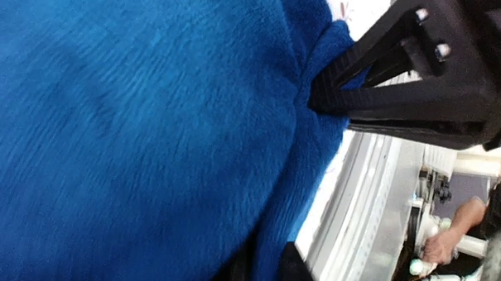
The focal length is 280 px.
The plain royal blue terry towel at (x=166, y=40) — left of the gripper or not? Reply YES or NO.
YES
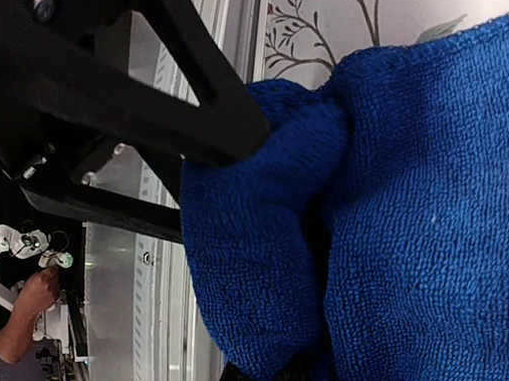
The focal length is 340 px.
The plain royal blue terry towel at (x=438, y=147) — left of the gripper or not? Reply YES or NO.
NO
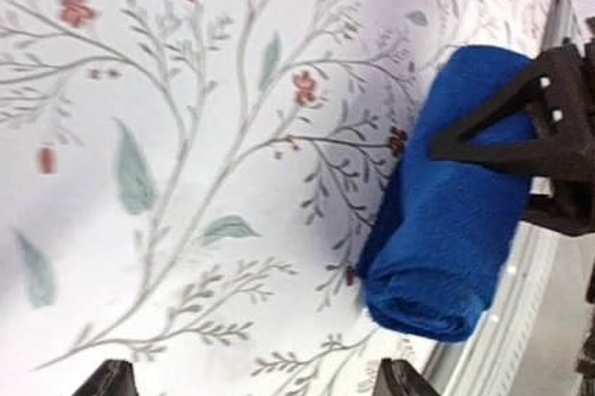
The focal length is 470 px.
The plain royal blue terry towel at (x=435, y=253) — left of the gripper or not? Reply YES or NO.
NO
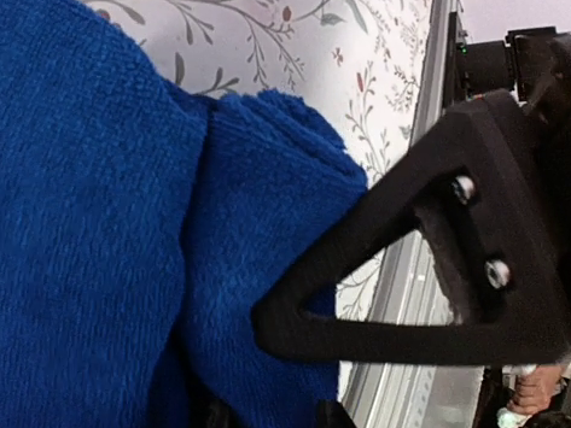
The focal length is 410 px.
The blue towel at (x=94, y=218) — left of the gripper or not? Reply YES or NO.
YES
